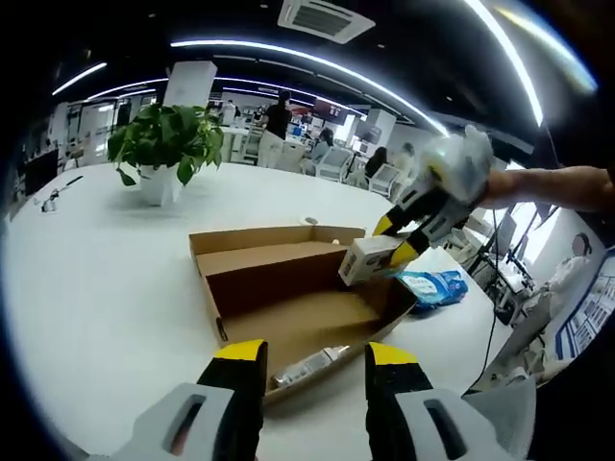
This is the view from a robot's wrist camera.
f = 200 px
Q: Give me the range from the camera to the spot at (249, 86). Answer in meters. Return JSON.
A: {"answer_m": 4.322}
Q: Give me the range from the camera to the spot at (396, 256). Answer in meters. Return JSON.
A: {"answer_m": 0.238}
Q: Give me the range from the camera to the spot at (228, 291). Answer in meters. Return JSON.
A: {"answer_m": 0.246}
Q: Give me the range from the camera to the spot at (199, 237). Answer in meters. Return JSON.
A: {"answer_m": 0.324}
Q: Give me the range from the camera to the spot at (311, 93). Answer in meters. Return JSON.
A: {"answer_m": 4.642}
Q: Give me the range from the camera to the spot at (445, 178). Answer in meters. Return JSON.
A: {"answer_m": 0.167}
